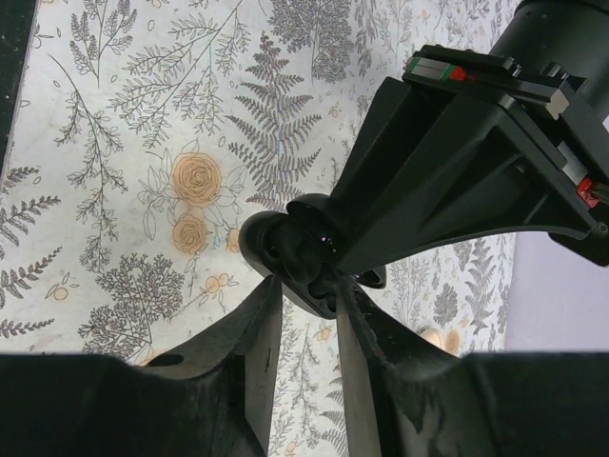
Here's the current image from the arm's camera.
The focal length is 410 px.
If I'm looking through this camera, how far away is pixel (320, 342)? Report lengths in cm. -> It's about 39.2 centimetres away.
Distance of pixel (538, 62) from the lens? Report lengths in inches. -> Looks like 6.3 inches.
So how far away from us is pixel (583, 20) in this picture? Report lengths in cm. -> It's about 15.4 centimetres away.
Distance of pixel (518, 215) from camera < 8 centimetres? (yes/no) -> No.
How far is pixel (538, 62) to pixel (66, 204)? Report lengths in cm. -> Straight line: 25.6 centimetres.
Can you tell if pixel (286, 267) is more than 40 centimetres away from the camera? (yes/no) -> No.
